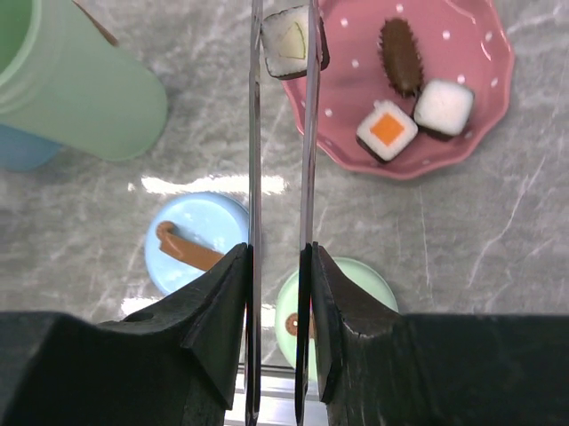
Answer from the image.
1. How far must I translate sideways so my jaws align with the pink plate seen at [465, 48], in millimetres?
Just about 160 millimetres right.
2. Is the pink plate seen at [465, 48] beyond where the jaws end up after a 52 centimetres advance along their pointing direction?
No.
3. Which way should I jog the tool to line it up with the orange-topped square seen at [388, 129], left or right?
The orange-topped square seen at [388, 129]? right.
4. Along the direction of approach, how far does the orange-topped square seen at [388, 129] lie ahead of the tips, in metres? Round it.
0.16 metres or so.
